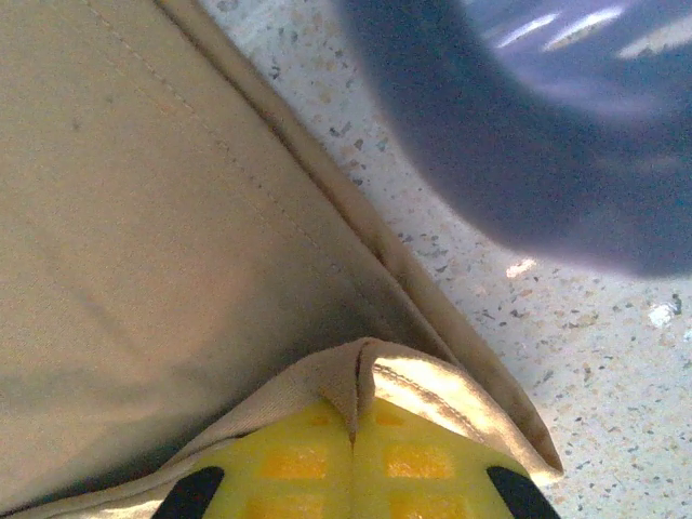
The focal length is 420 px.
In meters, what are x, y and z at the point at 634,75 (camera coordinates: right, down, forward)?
(0.066, -0.044, 0.097)

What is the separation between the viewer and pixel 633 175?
0.107 metres

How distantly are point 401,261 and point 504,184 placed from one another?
0.033m

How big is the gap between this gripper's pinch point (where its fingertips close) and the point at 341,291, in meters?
0.039

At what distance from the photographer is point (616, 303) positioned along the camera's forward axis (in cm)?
12.3

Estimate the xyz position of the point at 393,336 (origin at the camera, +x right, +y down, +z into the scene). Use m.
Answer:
(0.013, 0.021, 0.123)

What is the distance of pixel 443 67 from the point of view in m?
0.096

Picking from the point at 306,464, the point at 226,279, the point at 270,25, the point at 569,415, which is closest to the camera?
the point at 306,464

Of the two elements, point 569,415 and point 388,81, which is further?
point 569,415

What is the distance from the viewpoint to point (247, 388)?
0.137 m

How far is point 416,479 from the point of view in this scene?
6.1 centimetres

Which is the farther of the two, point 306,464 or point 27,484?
point 27,484

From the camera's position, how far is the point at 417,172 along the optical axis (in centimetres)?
10.6

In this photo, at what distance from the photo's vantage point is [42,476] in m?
0.150

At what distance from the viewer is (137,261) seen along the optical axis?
11.7 centimetres

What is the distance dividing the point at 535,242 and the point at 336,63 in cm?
6.9

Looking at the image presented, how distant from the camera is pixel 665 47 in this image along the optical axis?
9.4 centimetres

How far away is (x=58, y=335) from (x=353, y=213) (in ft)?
0.320

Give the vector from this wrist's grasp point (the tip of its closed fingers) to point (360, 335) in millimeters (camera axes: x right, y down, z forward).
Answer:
(2, -13, 33)

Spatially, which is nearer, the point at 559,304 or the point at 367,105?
the point at 367,105

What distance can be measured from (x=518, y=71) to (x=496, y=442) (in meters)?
0.103

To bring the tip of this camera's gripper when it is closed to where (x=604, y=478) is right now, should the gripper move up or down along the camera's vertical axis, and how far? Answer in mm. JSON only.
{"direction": "down", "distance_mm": 45}

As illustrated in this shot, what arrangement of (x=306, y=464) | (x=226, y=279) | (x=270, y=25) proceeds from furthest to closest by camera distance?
(x=226, y=279) → (x=270, y=25) → (x=306, y=464)

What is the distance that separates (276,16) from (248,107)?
20 mm

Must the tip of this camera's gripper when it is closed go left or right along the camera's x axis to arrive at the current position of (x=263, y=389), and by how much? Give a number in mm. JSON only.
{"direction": "left", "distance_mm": 26}

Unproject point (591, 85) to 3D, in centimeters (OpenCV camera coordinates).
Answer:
(5.7, -4.1, 9.7)

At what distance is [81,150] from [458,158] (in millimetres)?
93
